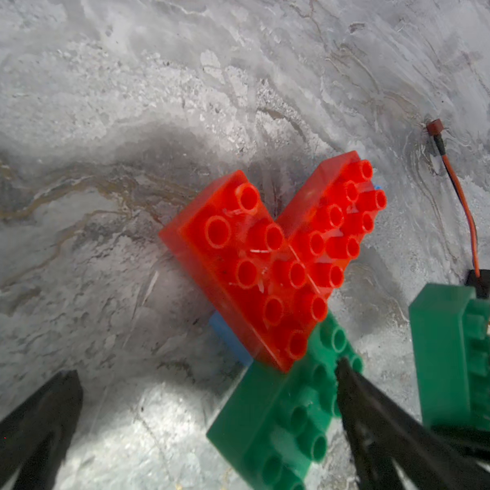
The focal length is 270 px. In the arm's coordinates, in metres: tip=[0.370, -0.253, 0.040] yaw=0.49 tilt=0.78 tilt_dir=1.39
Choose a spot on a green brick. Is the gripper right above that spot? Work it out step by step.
Green brick: at (268, 431)
Where the gripper would land: (177, 364)
Gap right in the picture ≈ 0.014 m
Gap up in the picture ≈ -0.012 m
Picture right, in the arm's axes = (cos(yaw), sin(yaw)) = (cos(0.49), sin(0.49)) = (0.882, 0.471)
Picture up, in the arm's axes = (-sin(yaw), cos(yaw)) = (-0.471, 0.882)
Move = gap right × picture right + gap up × picture up = 0.014 × (0.882, 0.471) + (-0.012) × (-0.471, 0.882) = (0.018, -0.004) m
New position = tip + move = (0.370, -0.253) + (0.018, -0.004) = (0.388, -0.257) m
Length of the move = √(0.018² + (-0.004)²) = 0.018 m
Lined up (within 0.02 m)? 0.018 < 0.02, so yes
